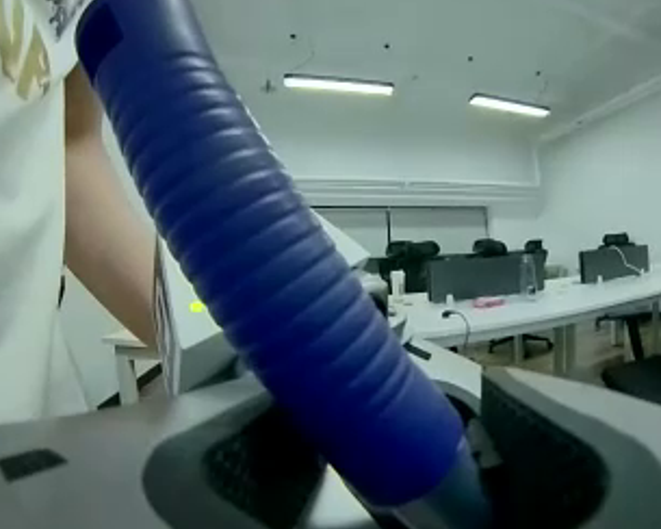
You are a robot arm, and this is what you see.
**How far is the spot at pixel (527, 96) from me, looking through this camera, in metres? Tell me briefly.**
Depth: 3.94 metres.

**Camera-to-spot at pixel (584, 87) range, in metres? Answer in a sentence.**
The depth is 3.42 metres.

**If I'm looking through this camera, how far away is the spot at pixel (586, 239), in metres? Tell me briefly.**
About 3.93 metres.

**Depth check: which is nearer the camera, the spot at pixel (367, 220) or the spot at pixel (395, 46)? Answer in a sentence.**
I'd say the spot at pixel (395, 46).

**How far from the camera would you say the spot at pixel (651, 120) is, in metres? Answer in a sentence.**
It's about 2.53 metres away.

